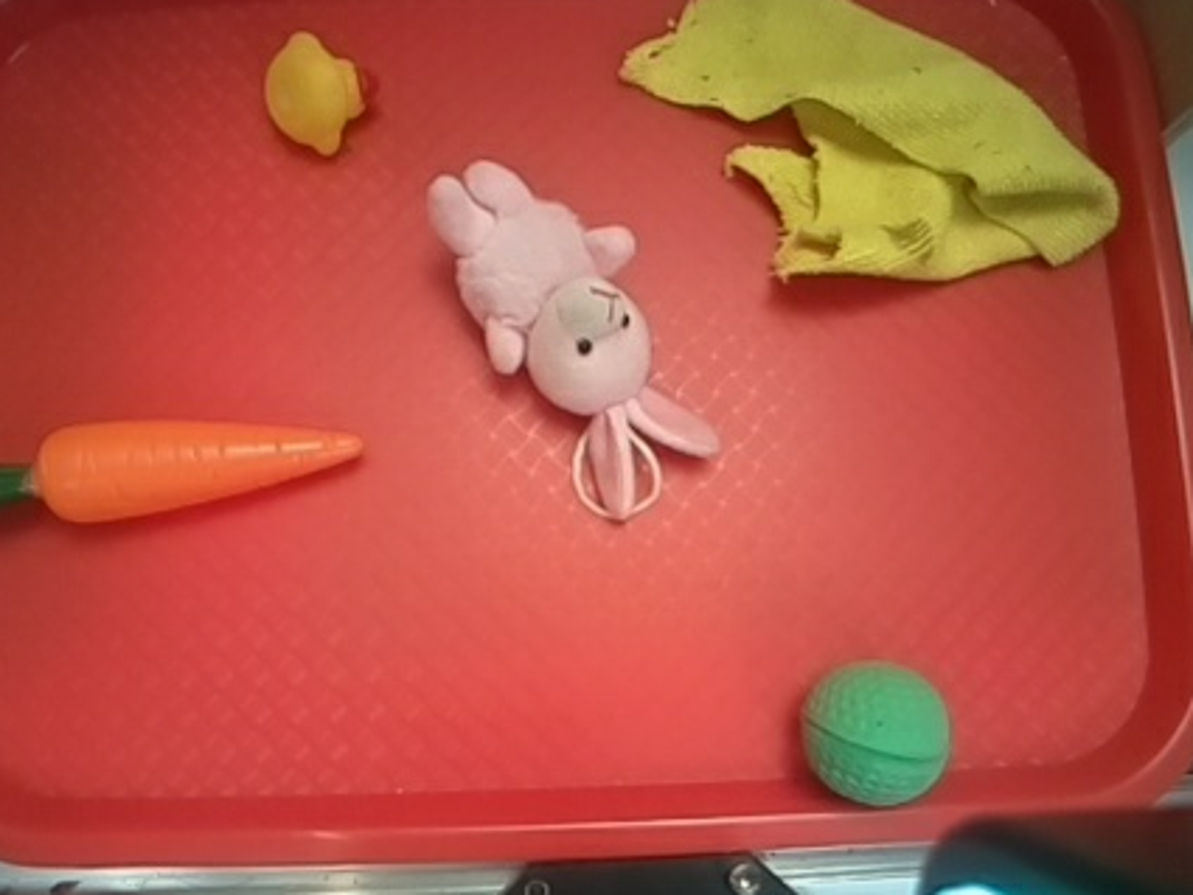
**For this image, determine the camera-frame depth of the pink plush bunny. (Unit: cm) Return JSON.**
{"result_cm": 26.2}

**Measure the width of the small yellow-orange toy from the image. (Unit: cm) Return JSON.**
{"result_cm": 3.0}

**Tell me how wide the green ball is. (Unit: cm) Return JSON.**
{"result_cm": 4.0}

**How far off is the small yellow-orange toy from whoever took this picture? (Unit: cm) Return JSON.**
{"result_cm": 27.7}

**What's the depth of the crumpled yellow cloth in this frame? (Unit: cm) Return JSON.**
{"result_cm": 28.1}

